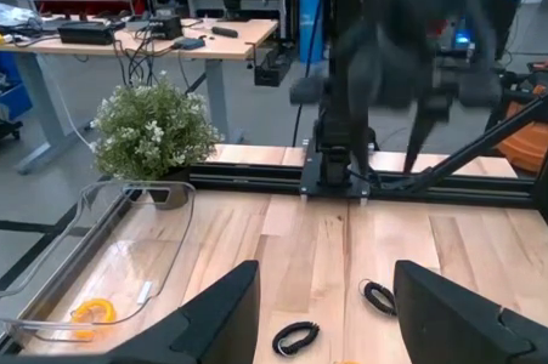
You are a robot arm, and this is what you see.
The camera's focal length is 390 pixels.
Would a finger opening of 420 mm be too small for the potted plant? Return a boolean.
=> False
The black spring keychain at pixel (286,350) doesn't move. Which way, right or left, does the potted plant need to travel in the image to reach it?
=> Right.
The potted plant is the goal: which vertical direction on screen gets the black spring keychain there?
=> Up.
